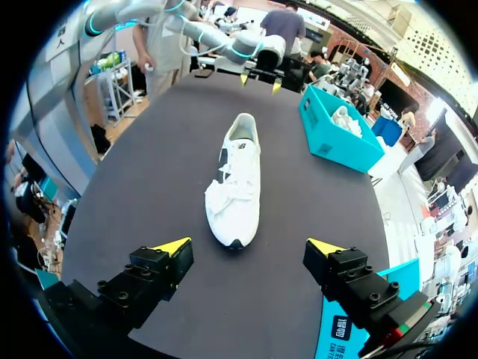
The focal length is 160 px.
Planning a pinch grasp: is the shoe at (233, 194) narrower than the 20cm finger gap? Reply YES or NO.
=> YES
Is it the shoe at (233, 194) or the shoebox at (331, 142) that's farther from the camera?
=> I think the shoebox.
